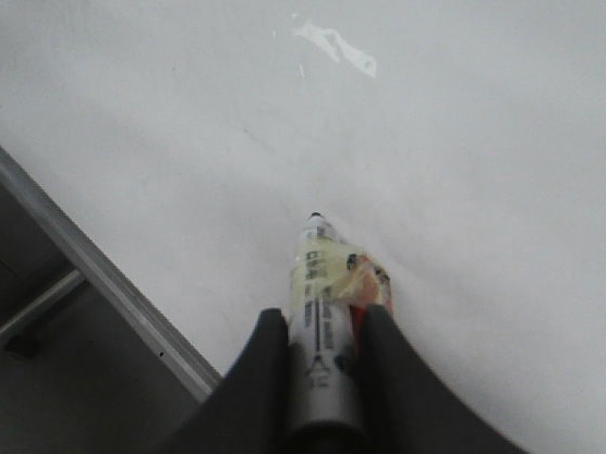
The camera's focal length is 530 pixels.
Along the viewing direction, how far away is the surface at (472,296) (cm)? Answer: 19
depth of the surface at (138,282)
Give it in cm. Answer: 30
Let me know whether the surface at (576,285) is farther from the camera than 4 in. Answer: Yes.
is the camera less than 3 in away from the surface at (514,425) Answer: No.
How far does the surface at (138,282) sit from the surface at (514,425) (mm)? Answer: 200
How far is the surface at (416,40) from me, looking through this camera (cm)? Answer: 19
